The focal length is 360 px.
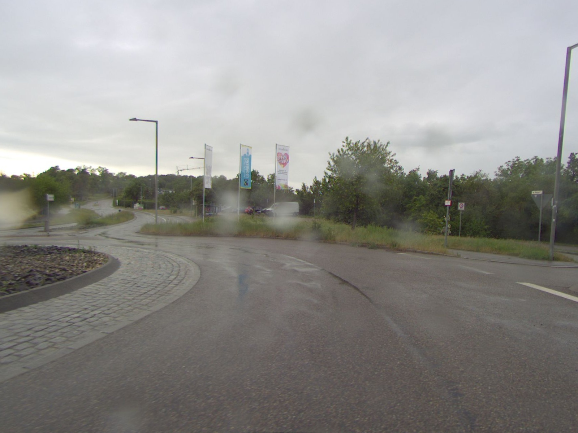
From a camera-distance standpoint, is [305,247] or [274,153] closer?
[305,247]

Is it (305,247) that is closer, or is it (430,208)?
(305,247)

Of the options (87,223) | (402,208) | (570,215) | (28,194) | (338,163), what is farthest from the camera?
(28,194)

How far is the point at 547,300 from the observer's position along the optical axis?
6.25 meters

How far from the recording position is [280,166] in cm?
3407

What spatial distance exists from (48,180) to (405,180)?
6046cm

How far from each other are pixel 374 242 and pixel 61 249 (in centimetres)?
1126

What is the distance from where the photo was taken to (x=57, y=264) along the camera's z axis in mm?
7514

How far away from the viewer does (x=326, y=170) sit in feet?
89.4

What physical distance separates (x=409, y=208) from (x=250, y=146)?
88.3ft

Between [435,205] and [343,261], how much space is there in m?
40.0

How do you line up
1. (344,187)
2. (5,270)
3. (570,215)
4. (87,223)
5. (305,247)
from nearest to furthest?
(5,270) < (305,247) < (344,187) < (87,223) < (570,215)

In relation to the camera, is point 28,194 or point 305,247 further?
point 28,194

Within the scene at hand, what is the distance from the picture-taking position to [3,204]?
41.9m

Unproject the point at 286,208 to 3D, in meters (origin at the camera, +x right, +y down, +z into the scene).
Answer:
(-0.48, -1.34, 62.75)

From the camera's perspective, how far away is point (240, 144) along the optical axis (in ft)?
113

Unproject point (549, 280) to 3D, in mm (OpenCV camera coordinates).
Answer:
(5727, 1365, 7881)

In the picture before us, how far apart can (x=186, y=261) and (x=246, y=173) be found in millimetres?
25695

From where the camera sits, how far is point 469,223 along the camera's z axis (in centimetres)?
4060

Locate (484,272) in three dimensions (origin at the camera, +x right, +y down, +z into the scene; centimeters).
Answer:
(478, 131, 873)

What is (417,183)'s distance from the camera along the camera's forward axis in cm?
5467

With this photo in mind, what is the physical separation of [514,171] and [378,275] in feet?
169

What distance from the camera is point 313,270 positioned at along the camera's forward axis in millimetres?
8655
